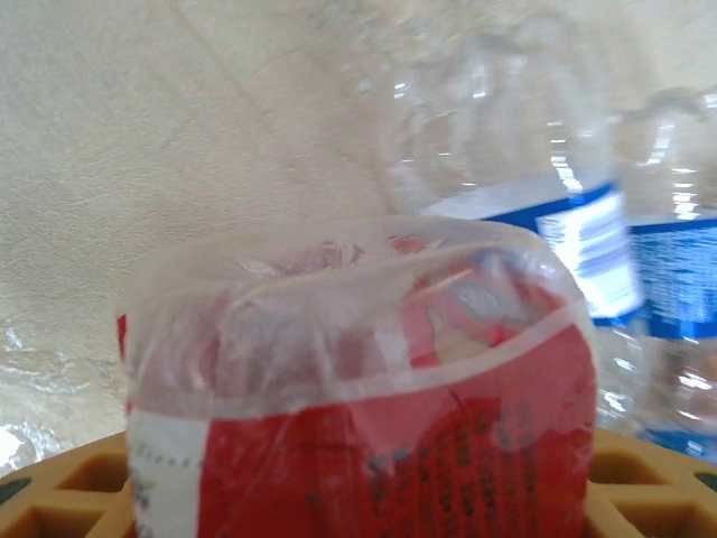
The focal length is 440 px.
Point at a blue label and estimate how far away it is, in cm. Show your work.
Position in the image: (676, 252)
Edge pixels: (674, 222), (674, 339)
Apparent span = 339 − 222 = 117 px
Actual span ≈ 4.1 cm
Distance from the camera = focal length × actual span / apparent span = 440 × 4.1 / 117 = 15.4 cm
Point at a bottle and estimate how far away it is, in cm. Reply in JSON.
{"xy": [666, 140], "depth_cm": 15.9}
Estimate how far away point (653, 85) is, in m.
0.210
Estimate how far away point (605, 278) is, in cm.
11.8
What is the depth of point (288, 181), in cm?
14.1
